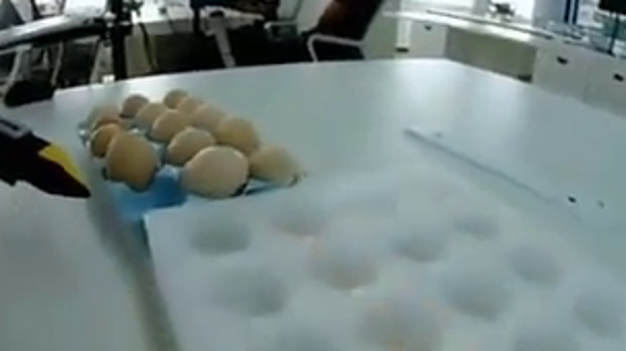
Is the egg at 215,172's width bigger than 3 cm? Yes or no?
yes

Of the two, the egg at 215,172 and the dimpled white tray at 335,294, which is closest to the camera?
Comparing how far the egg at 215,172 and the dimpled white tray at 335,294 are from the camera, the nearer is the dimpled white tray.

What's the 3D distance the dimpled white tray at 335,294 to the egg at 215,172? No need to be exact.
In the real scene, the dimpled white tray at 335,294 and the egg at 215,172 are separated by 5 in, point to point.

